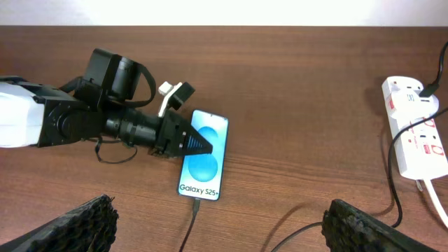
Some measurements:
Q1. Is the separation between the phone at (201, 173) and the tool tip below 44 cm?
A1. yes

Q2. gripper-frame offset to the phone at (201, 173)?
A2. left: 3.8 cm, down: 17.3 cm and forward: 25.7 cm

